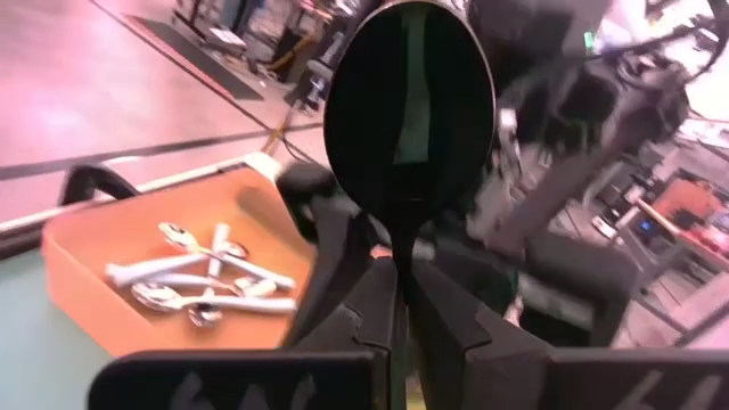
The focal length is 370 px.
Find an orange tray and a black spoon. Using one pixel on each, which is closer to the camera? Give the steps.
Orange tray: pixel (107, 234), depth ≈ 32.4 cm
Black spoon: pixel (411, 106), depth ≈ 9.4 cm
Compare the depths: 9.4 < 32.4
Closer: black spoon
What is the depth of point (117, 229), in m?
0.333
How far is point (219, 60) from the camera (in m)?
3.658
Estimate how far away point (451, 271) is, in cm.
15.6
